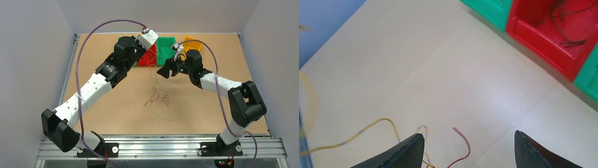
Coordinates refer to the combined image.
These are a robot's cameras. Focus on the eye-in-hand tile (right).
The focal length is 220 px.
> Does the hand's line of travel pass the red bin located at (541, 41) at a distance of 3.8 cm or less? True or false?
False.
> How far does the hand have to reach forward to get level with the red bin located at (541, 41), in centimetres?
About 15.0 cm.
